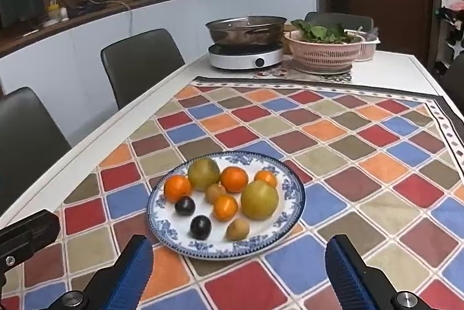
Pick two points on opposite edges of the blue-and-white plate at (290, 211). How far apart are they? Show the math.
Real size ~ 21.6 cm
Opposite edges: (147, 215), (304, 196)
Apparent size = sqrt((304 - 147)**2 + (215 - 196)**2) = 158 px
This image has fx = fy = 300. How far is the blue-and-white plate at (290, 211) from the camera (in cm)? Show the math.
Depth = focal length * real size / apparent size = 300 * 21.6 / 158 = 41.0 cm
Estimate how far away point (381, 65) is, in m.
0.93
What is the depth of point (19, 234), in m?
0.11
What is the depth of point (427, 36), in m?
1.89
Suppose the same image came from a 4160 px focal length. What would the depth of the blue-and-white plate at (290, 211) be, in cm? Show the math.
Depth = focal length * real size / apparent size = 4160 * 21.6 / 158 = 568.7 cm
